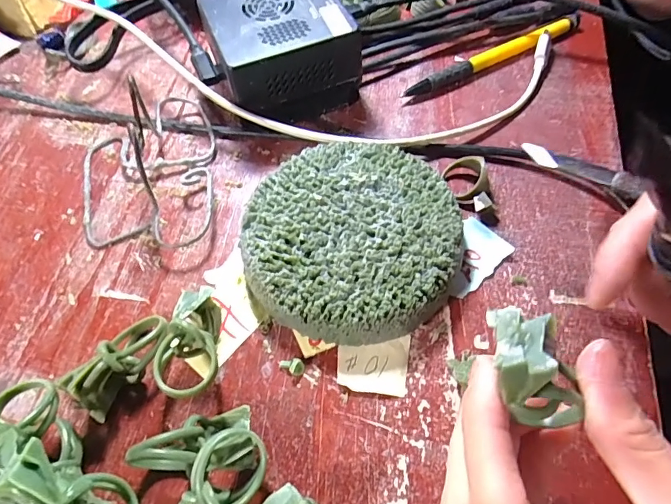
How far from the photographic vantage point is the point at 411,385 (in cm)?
19.1

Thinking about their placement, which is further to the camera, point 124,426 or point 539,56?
point 539,56

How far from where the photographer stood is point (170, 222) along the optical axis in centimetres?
24.2

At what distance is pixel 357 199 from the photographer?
0.696ft

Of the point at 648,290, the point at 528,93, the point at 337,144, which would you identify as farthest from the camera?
the point at 528,93

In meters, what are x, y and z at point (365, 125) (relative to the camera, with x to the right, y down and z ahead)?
(0.018, -0.077, 0.273)

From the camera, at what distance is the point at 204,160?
0.857 feet

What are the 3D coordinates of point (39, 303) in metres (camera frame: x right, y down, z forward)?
(-0.146, 0.025, 0.220)

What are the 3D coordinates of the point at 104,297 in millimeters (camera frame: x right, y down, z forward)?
(-114, 23, 221)

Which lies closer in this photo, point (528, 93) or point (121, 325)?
point (121, 325)

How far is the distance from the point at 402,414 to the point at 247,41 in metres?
0.203

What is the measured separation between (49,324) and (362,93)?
21.8 cm

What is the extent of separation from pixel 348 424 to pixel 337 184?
109mm

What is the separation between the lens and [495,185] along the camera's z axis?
24.4cm

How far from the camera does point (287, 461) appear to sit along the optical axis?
0.178 meters

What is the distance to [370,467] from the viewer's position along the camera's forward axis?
17.6cm

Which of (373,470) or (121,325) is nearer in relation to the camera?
(373,470)

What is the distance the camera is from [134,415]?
190mm

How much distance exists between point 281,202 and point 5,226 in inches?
6.24

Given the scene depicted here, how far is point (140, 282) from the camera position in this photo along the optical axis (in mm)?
224

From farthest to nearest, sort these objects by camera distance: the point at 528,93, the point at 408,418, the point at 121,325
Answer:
1. the point at 528,93
2. the point at 121,325
3. the point at 408,418

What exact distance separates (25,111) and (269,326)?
0.753 ft
